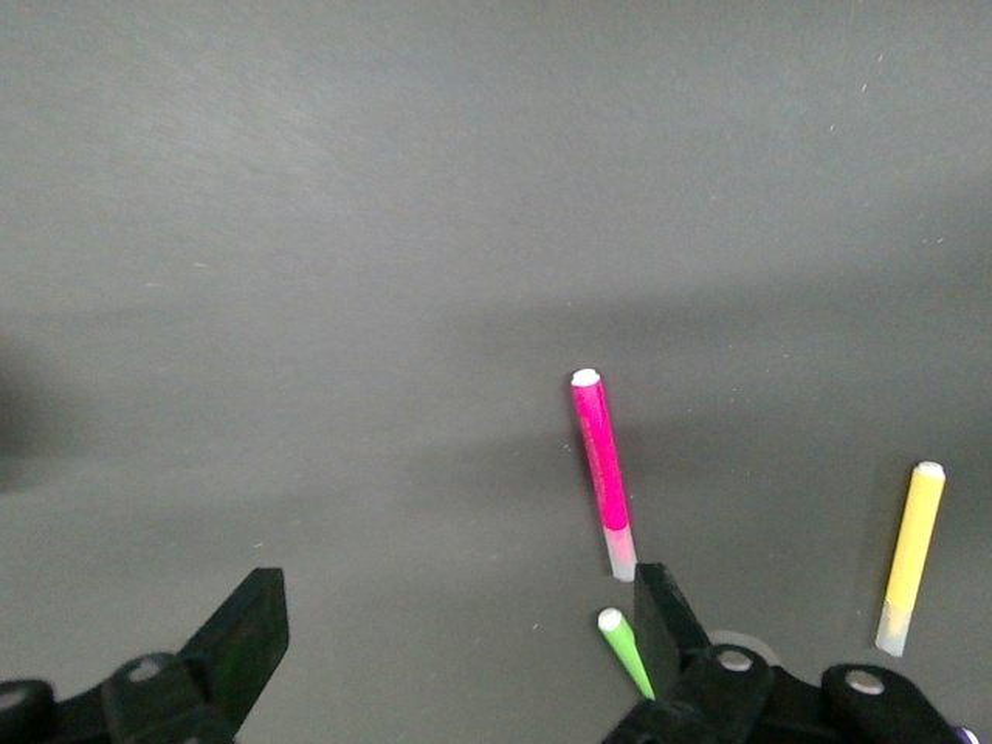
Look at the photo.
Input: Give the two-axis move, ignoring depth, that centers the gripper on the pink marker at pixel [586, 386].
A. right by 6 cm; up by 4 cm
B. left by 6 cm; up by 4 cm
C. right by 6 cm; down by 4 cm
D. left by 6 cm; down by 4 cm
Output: A. right by 6 cm; up by 4 cm
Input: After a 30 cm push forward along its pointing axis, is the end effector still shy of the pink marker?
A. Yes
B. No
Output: B. No
